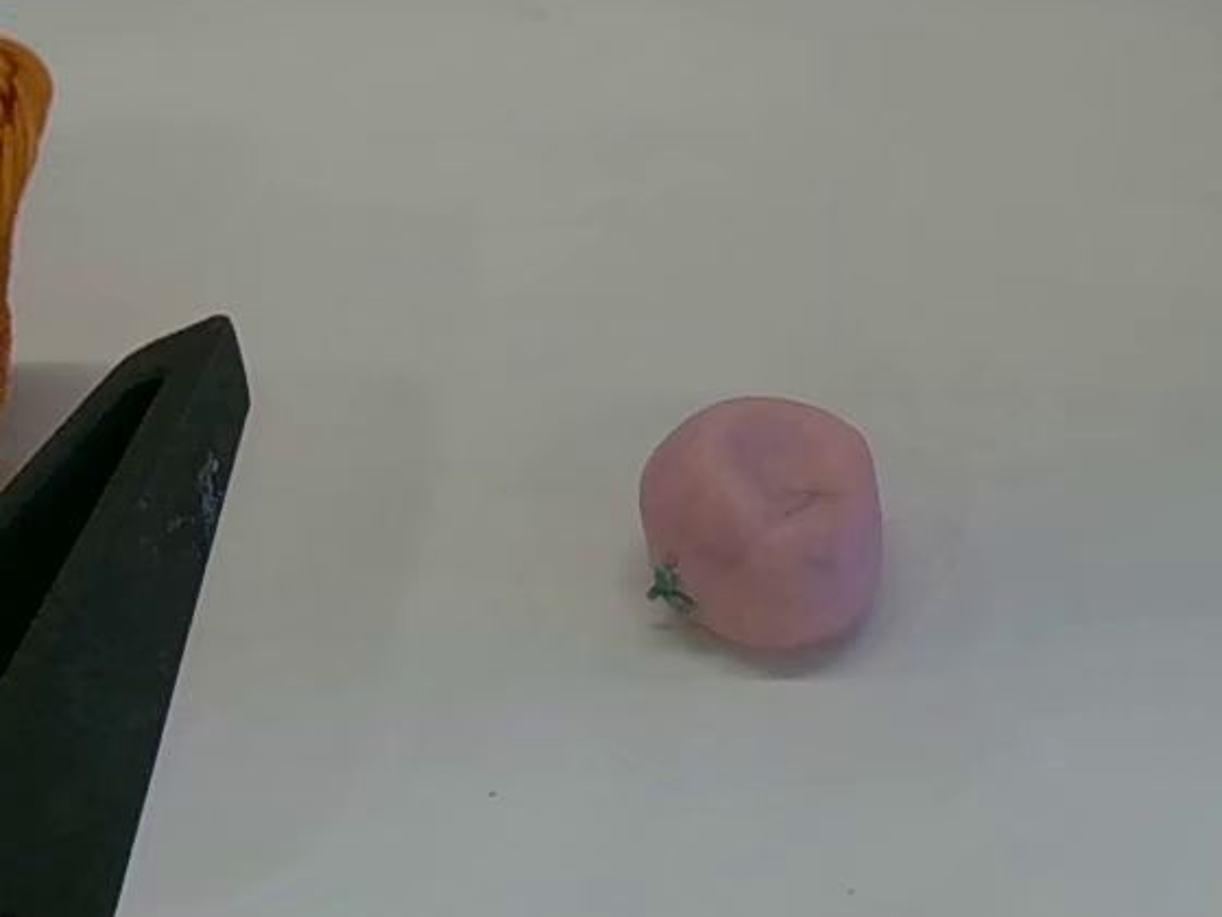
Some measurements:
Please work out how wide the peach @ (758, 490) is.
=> 63 millimeters
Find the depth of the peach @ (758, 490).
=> 373 millimeters
